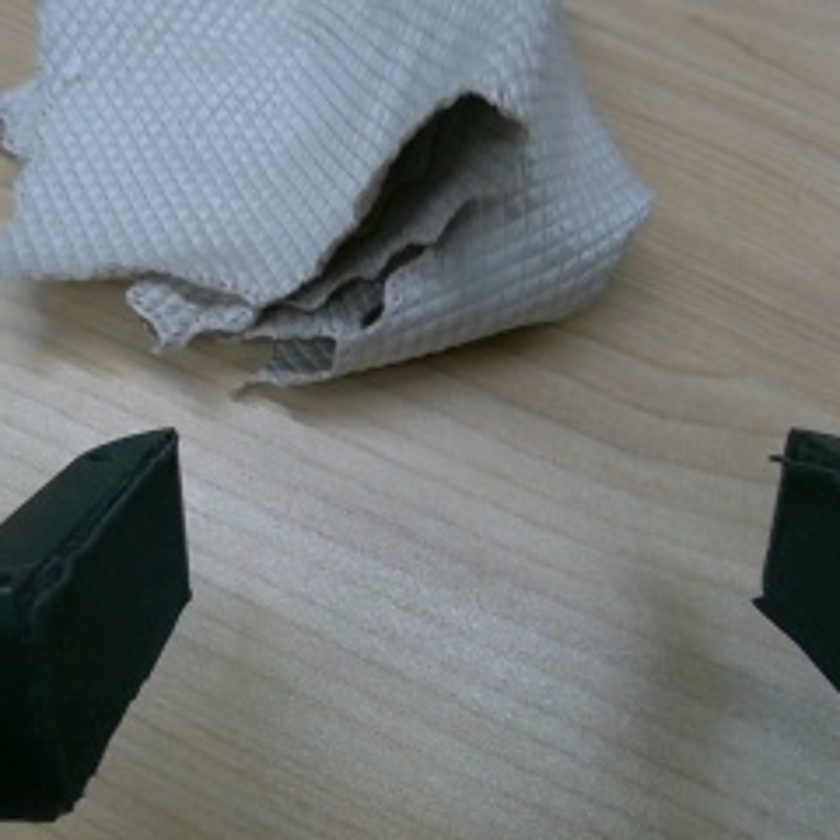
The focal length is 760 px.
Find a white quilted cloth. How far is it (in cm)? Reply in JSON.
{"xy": [334, 166], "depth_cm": 13.3}
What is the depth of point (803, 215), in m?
0.153
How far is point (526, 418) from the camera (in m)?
0.132
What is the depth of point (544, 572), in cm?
12.0
